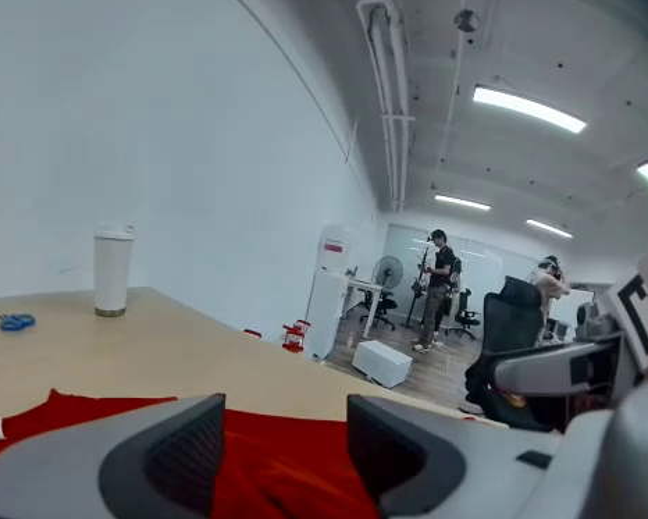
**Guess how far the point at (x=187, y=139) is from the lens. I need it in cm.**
62.9 cm

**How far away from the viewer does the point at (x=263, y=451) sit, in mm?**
125 mm

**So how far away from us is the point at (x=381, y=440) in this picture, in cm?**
5.7 cm

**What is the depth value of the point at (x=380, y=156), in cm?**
357.4 cm

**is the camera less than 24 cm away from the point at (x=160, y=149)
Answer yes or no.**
no

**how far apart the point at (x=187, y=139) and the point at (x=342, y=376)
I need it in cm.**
88.2 cm

